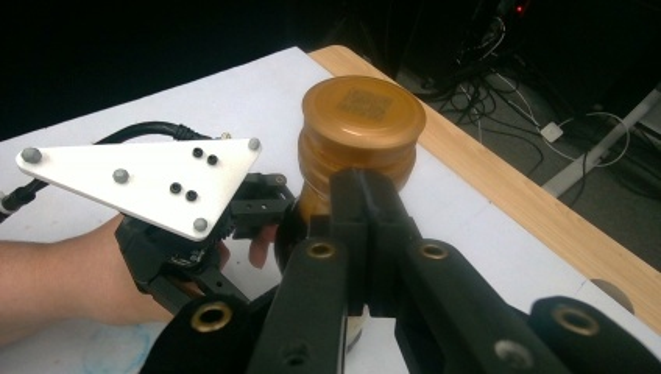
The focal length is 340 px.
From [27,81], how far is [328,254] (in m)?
0.920

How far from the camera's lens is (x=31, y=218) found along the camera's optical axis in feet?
1.107

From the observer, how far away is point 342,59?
59.3cm

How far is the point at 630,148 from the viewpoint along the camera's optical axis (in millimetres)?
1558

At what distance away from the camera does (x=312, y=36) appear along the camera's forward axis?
1370mm

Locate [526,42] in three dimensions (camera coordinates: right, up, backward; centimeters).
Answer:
(96.3, 70.6, -165.1)

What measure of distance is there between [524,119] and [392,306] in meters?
1.832

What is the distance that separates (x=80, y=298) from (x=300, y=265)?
0.188 meters

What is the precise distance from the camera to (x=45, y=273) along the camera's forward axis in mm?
192

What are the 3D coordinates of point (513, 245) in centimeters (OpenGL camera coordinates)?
(20.0, -6.4, -36.7)

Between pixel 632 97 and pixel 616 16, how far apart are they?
0.995 ft

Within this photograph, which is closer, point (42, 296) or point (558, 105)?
point (42, 296)

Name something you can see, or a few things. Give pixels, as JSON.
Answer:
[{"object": "cap", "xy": [362, 123]}]

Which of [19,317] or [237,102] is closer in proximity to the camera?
[19,317]

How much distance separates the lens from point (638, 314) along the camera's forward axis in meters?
0.337

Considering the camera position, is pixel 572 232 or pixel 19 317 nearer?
pixel 19 317

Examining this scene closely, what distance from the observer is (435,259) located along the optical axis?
0.224 feet

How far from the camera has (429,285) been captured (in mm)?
61
